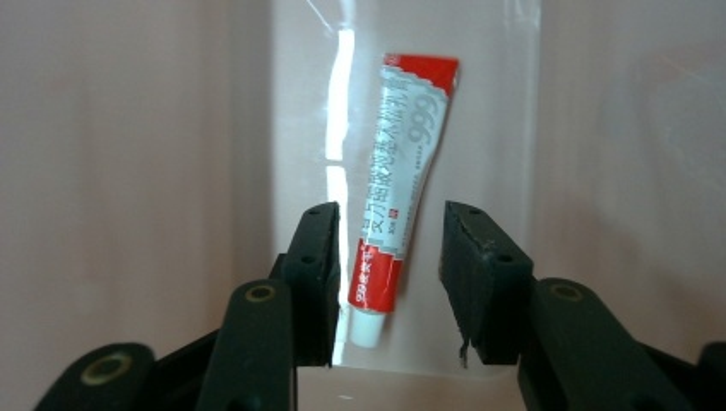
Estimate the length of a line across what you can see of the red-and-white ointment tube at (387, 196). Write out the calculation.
Real size ≈ 13.9 cm
Endpoints: (352, 340), (423, 56)
Size in pixels = √((423 - 352)² + (340 - 56)²) = 293 px
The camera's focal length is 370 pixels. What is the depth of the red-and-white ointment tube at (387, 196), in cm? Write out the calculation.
Depth = focal length × real size / size in pixels = 370 × 13.9 / 293 = 17.6 cm
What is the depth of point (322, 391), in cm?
19.7
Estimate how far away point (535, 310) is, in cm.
6.6
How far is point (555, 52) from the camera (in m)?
0.161
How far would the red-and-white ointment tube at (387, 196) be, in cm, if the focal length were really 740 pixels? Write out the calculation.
Depth = focal length × real size / size in pixels = 740 × 13.9 / 293 = 35.1 cm
